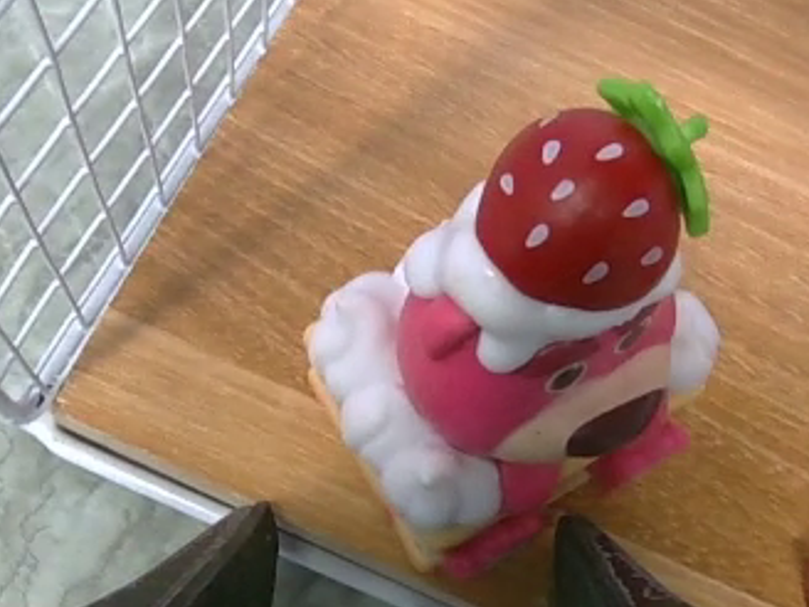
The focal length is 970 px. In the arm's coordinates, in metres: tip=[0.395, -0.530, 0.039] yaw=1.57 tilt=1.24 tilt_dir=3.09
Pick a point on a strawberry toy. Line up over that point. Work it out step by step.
Strawberry toy: pixel (529, 354)
Where the gripper would land: (412, 535)
Offset right in the picture ~ 0.007 m
Offset up in the picture ~ 0.009 m
Picture right, in the arm's axes = (cos(yaw), sin(yaw)) = (cos(1.57), sin(1.57)) = (0.001, 1.000)
Picture up, in the arm's axes = (-sin(yaw), cos(yaw)) = (-1.000, 0.001)
Move = offset right * picture right + offset up * picture up = 0.007 * (0.001, 1.000) + 0.009 * (-1.000, 0.001) = (-0.009, 0.007) m
Target = tip + move = (0.395, -0.530) + (-0.009, 0.007) = (0.386, -0.523) m
Length of the move = sqrt((-0.009)**2 + 0.007**2) = 0.011 m
Already lined up (within 0.02 m)? 0.011 < 0.02, so yes
